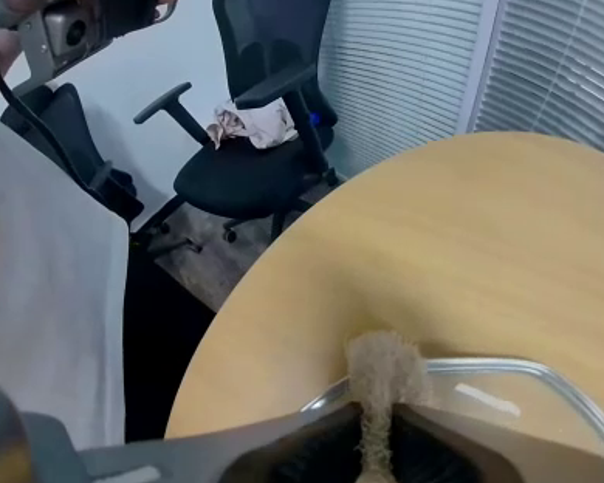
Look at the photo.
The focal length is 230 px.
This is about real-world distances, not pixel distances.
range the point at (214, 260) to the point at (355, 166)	34.7 in
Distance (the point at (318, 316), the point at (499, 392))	5.4 in
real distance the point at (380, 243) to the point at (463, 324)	3.6 in
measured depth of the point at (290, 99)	24.0 in
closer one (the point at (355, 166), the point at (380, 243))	the point at (380, 243)
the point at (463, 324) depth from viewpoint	5.0 in
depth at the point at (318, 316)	6.5 in
